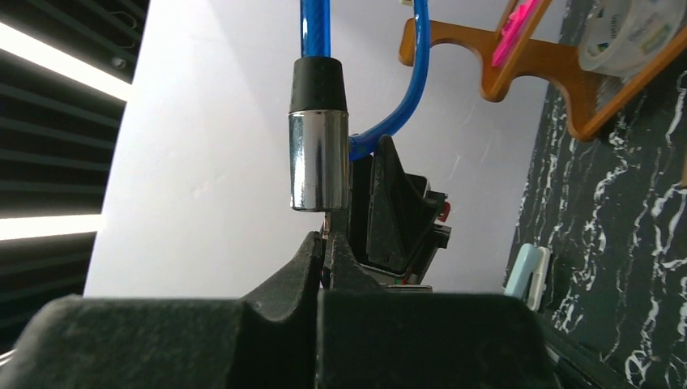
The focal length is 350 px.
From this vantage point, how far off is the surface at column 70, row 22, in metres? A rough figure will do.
2.03
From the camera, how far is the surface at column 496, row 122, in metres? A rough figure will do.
0.76
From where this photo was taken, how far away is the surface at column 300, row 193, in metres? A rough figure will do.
0.15
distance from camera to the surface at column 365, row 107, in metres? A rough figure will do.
0.80
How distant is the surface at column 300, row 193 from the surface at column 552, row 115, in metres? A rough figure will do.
0.68
